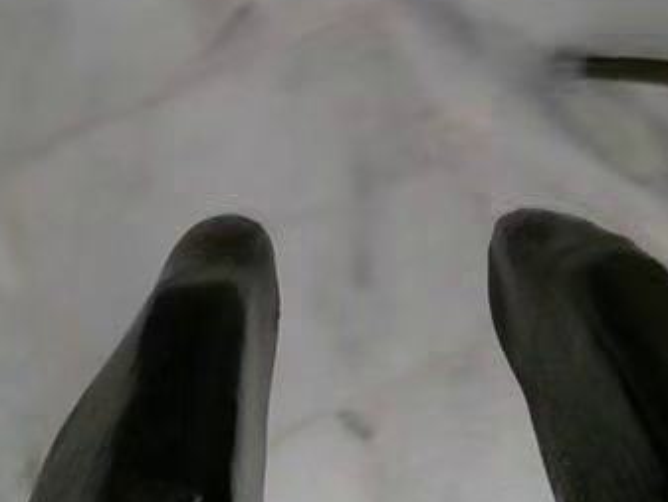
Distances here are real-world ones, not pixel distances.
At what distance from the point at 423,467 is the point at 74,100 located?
1.546 feet

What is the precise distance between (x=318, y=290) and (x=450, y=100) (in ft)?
0.78

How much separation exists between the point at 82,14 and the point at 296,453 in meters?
0.47

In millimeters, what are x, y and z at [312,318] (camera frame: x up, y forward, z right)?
(-58, 706, -20)

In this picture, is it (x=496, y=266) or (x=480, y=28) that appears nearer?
(x=496, y=266)

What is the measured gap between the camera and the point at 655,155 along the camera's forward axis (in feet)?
2.62

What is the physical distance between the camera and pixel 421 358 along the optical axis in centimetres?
70.6

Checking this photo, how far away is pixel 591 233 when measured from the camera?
0.09m

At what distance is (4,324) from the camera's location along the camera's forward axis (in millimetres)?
688

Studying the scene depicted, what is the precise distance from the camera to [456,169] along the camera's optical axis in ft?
2.52

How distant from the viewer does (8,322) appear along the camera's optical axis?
68.8cm

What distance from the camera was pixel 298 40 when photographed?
78.8cm

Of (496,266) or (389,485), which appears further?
(389,485)

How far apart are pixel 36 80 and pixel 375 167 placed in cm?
34.5

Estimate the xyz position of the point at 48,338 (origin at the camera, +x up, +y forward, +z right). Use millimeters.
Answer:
(-75, 688, -248)

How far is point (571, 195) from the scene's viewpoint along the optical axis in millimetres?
777

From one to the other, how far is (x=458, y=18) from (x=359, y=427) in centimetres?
41.5

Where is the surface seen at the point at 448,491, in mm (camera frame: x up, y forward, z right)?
(-200, 691, 95)

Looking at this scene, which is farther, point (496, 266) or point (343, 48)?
point (343, 48)

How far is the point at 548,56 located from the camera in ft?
2.64

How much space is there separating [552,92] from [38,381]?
0.56m
